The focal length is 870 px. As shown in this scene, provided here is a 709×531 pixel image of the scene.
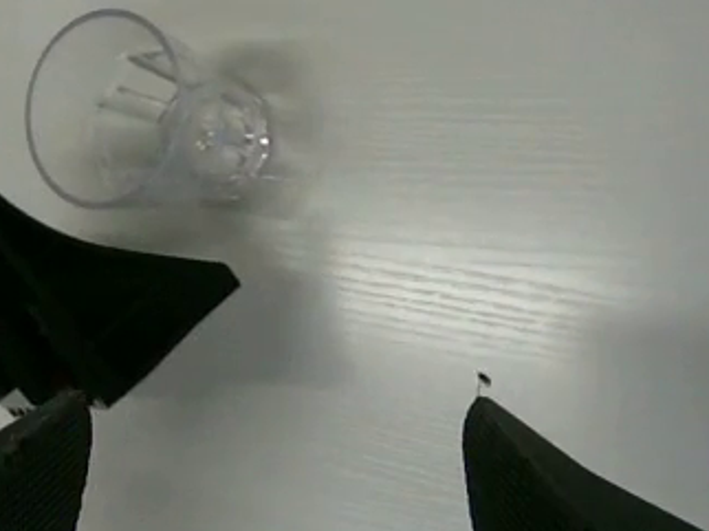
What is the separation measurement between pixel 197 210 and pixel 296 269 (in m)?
0.07

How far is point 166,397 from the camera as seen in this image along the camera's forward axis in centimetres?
45.0

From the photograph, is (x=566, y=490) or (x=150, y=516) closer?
(x=566, y=490)

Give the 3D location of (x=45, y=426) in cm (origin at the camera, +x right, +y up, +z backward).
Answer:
(-4.5, -2.4, -12.3)

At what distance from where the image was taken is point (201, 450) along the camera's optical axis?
1.444 ft

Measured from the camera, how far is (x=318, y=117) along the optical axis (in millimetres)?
418

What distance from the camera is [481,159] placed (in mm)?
386

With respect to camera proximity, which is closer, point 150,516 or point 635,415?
point 635,415

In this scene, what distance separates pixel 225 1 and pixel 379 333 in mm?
186

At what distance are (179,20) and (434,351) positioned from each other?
8.55 inches

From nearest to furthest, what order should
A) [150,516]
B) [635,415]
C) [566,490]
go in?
1. [566,490]
2. [635,415]
3. [150,516]

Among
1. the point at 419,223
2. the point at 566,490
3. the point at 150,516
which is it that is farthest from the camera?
the point at 150,516

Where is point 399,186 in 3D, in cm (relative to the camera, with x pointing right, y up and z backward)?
(2.0, 3.6, -40.1)

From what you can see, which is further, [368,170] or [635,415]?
[368,170]

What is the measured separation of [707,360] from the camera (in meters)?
0.35

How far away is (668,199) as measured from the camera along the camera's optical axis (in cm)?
35.6

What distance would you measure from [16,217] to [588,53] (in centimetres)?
24.0

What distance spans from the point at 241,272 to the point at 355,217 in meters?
0.07

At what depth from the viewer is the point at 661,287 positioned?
1.168ft

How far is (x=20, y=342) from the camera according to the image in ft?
1.08

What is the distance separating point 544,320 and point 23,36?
33.6 cm

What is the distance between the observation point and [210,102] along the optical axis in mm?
400

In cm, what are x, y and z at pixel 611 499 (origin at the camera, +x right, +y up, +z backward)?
(2.9, -2.7, -9.9)
